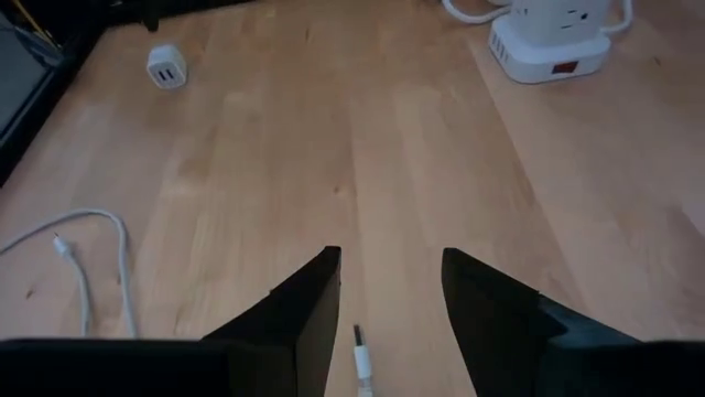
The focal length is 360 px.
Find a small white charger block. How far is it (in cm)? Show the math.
Pixel: (167, 71)
Opposite edges: (148, 73), (184, 61)
Span in the image = √((184 - 148)² + (73 - 61)²) = 38 px
Actual span ≈ 4.0 cm
Distance = focal length × actual span / span in the image = 360 × 4.0 / 38 = 37.9 cm
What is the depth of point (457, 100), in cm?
32.5
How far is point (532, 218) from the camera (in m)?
0.248
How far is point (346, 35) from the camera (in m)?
0.411
